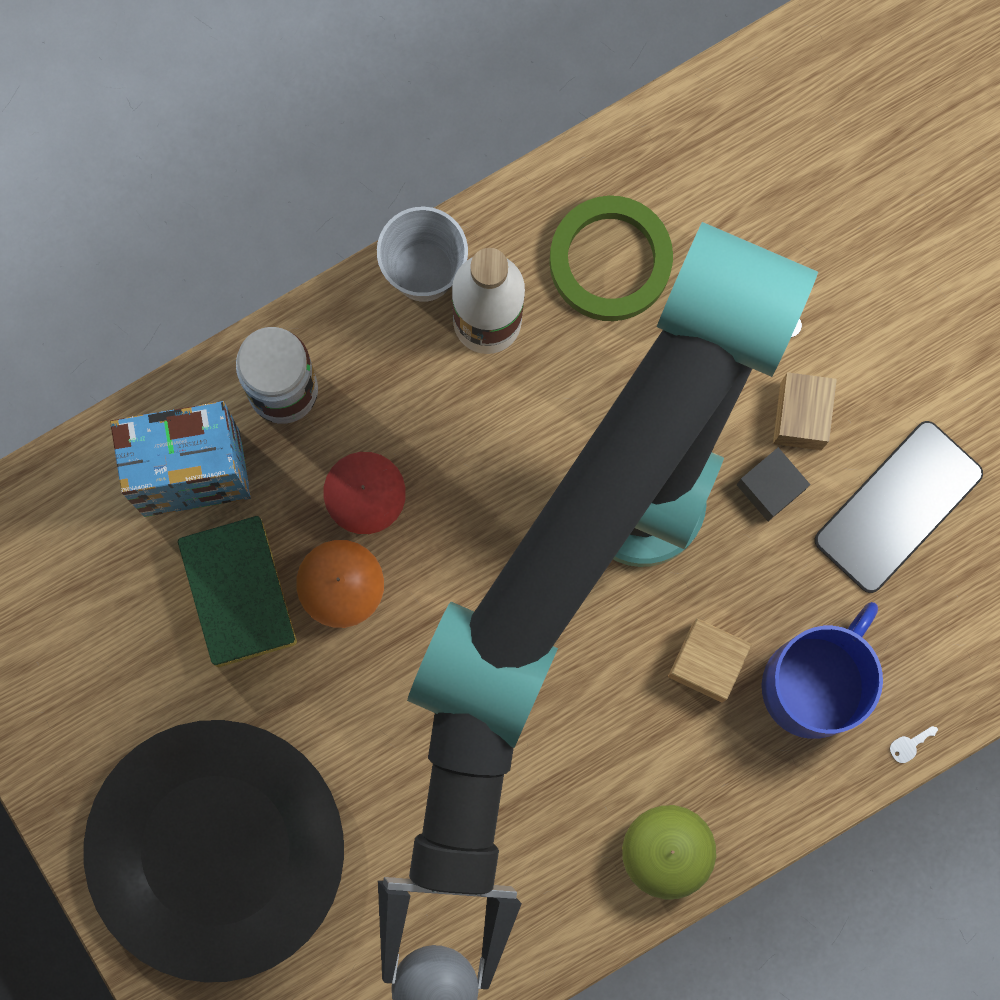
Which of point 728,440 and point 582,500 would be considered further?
point 728,440

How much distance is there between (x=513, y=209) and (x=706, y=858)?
1.938ft

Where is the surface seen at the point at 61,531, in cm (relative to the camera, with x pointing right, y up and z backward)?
(-37.9, -2.7, -247.3)

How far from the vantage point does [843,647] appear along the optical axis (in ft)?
8.05

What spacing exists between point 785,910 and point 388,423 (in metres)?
1.11

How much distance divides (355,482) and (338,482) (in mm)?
15

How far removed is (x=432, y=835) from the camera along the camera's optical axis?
2.16m

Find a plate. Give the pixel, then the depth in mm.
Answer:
(213,851), 2437 mm

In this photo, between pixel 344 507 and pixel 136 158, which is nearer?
pixel 344 507

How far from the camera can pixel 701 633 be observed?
241.7 cm

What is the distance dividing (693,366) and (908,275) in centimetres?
56.1

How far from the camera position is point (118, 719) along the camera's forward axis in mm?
2454

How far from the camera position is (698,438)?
2164 millimetres

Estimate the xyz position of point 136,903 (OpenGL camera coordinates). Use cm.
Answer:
(-30.8, -34.2, -242.5)

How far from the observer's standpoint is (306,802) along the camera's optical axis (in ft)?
7.99

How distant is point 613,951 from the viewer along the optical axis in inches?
95.85

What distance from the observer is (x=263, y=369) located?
2.34 meters
